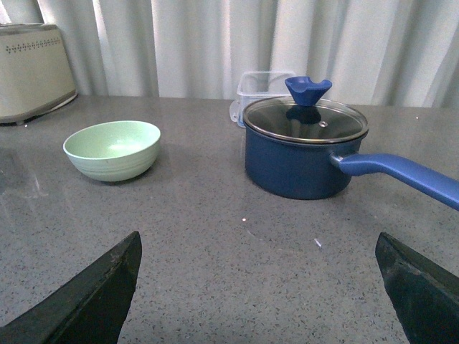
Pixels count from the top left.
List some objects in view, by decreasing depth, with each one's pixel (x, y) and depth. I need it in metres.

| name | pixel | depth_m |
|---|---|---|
| clear plastic container | [253, 86] | 0.734 |
| beige toaster | [36, 78] | 0.640 |
| light green bowl | [120, 150] | 0.466 |
| blue pot with lid | [304, 145] | 0.329 |

